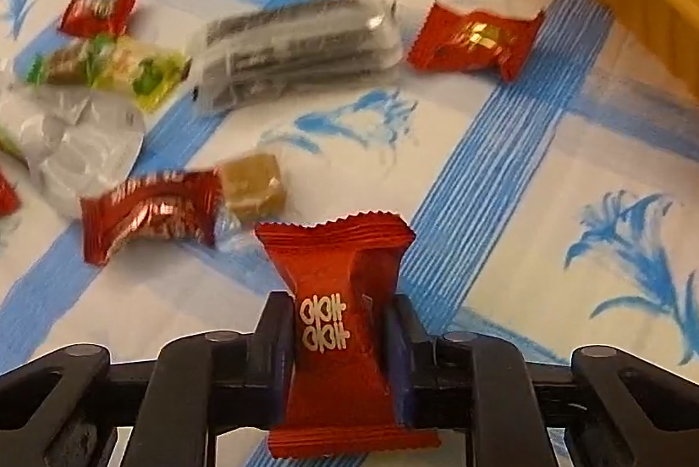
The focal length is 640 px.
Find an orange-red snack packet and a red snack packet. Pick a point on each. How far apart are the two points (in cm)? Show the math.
Orange-red snack packet: at (477, 39), depth ≈ 22.7 cm
Red snack packet: at (337, 269), depth ≈ 13.8 cm
Difference across the image ≈ 8.5 cm
Depth difference = 22.7 − 13.8 = 8.9 cm
Total distance = √(difference across the image² + depth difference²) = √(8.5² + 8.9²) = 12.3 cm
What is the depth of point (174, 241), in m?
0.220
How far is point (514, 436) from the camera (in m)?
0.068
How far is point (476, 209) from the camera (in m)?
0.205
